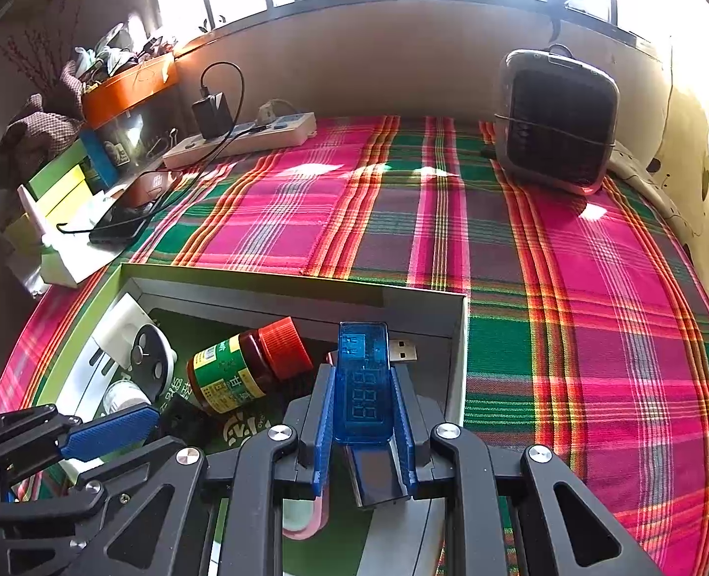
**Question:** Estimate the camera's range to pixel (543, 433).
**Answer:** 11.1 centimeters

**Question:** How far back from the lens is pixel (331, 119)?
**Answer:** 43.0 centimeters

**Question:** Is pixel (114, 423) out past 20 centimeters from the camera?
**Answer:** no

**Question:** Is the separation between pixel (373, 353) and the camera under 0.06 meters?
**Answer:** no

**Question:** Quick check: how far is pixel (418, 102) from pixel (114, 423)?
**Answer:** 51.1 centimeters

